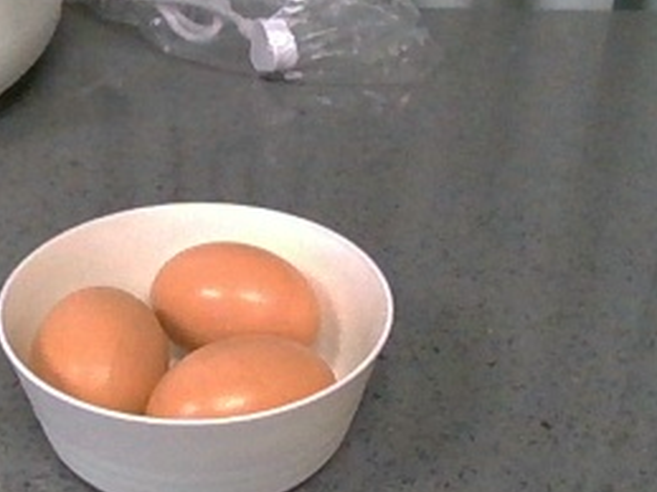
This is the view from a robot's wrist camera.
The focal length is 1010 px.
**Give me the range from the camera to the point at (234, 432).**
10.2 inches

**How far away from the viewer does the point at (569, 348) sit?**
14.8 inches

**If I'm looking through this camera, how far away is the point at (653, 8)?**
30.1 inches

**i need the depth for the point at (615, 465)**
12.6 inches

**Estimate the distance between the camera and the point at (87, 300).**
12.1 inches

**Please report the distance between the lens and the point at (325, 440).**
11.3 inches

**How much distance separates the camera from the point at (3, 90)?**
20.6 inches

